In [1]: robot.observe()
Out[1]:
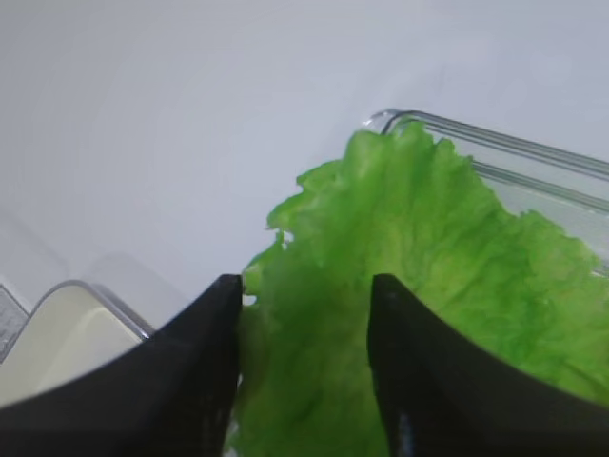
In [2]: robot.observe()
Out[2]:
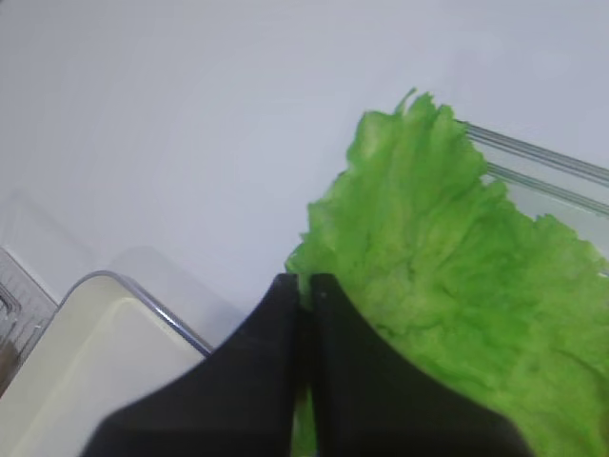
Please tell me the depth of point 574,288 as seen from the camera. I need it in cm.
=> 17.2 centimetres
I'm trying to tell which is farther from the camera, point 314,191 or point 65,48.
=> point 65,48
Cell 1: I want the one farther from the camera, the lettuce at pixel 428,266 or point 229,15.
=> point 229,15
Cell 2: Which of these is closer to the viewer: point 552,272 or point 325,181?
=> point 552,272
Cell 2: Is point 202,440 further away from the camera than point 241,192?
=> no
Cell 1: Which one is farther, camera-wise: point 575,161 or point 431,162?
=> point 575,161
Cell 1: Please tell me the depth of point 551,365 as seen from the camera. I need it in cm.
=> 14.8 centimetres
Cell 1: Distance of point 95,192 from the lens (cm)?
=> 32.8 centimetres
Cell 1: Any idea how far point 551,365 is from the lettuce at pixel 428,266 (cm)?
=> 4.8 centimetres
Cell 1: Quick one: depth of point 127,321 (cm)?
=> 27.1 centimetres
